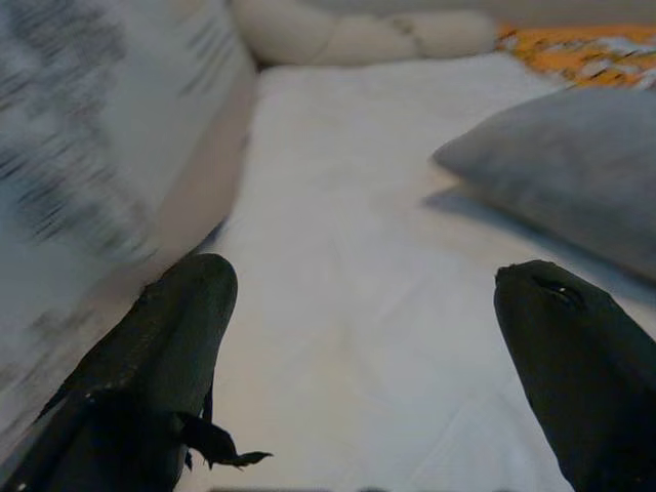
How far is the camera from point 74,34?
12.83 inches

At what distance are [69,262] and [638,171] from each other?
44.9 cm

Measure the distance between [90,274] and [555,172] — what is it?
40.4 centimetres

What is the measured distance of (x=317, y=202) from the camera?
1.713 feet

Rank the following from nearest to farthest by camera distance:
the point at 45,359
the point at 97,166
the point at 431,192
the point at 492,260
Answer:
the point at 45,359, the point at 97,166, the point at 492,260, the point at 431,192

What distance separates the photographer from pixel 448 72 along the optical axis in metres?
0.959

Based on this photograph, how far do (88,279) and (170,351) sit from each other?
24.2 centimetres

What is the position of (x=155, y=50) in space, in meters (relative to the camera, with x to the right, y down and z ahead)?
(-0.192, -0.218, 0.453)

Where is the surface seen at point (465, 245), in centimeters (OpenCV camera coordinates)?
(14.4, -0.6, 45.3)

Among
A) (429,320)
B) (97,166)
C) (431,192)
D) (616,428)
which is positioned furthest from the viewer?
(431,192)

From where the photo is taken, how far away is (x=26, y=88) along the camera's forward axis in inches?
10.33

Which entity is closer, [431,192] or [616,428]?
[616,428]

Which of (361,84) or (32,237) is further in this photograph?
(361,84)

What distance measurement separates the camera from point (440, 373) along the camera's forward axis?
326 mm

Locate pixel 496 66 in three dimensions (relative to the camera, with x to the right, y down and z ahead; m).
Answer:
(0.392, -0.441, 0.997)

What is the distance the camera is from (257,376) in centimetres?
31.8

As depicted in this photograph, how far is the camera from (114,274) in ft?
0.958

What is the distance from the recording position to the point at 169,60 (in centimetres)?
48.5

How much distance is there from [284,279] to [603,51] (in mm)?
1068

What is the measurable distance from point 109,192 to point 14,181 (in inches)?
3.06

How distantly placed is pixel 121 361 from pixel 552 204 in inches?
17.20

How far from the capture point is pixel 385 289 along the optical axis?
0.398 meters
